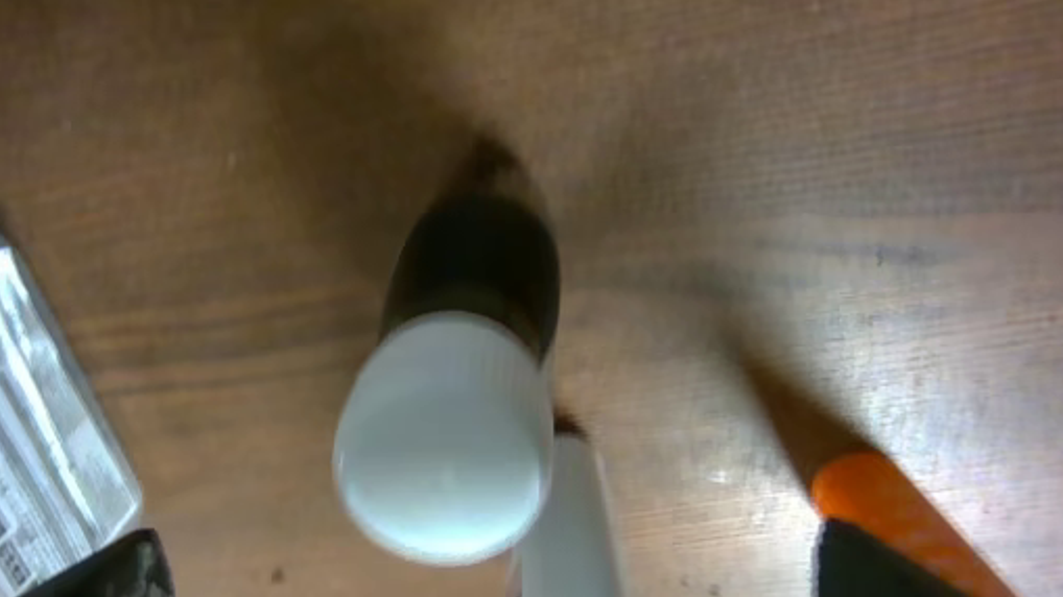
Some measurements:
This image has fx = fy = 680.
the white cap at pixel (441, 445) width estimate: 29mm.
the white cap at pixel (441, 445) depth (from camera): 88mm.
